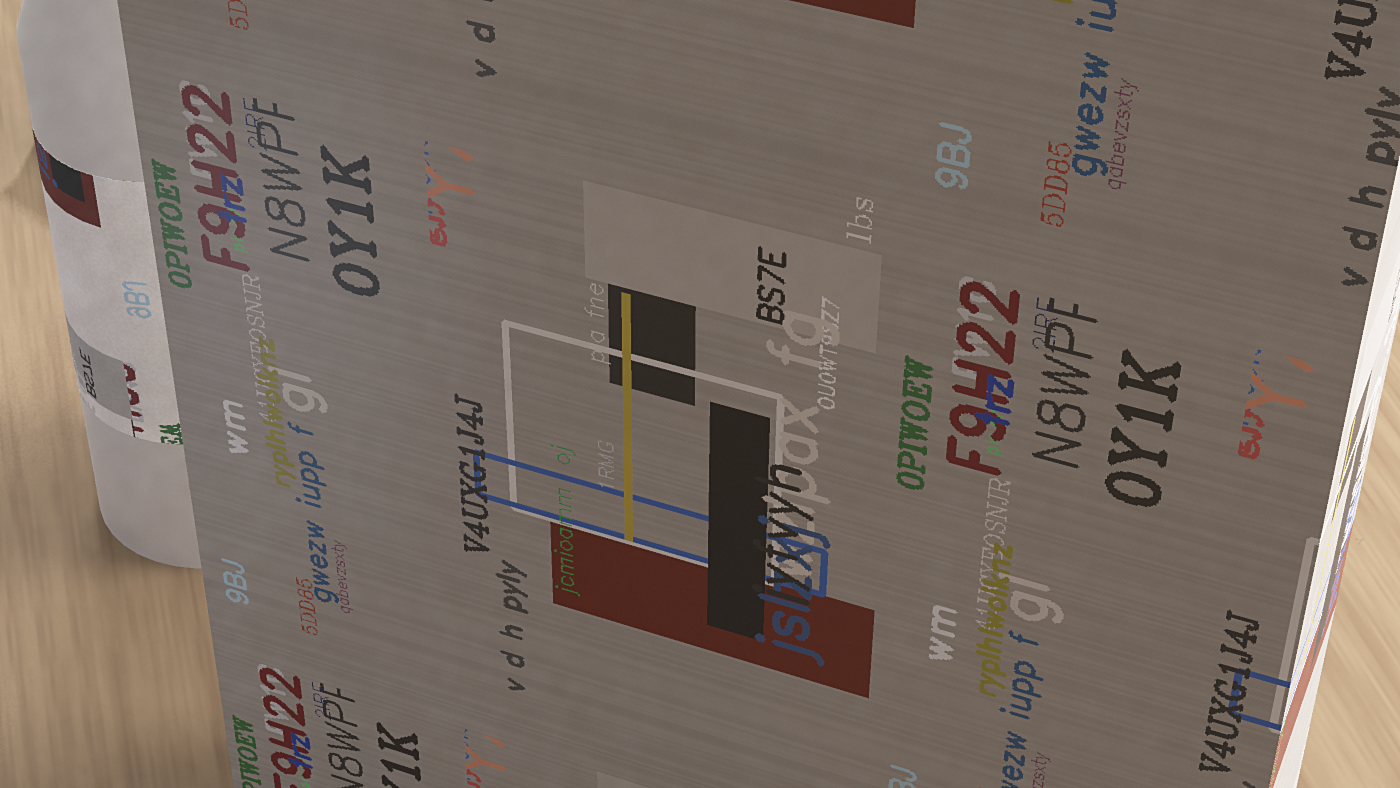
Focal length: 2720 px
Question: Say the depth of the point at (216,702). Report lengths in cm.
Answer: roughly 63.1 cm

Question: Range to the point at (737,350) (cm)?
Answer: roughly 43.7 cm

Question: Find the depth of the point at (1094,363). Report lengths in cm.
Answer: roughly 41.0 cm

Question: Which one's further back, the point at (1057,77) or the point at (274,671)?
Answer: the point at (274,671)

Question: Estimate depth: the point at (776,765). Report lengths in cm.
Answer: roughly 49.3 cm

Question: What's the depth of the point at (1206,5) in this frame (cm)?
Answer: roughly 36.6 cm

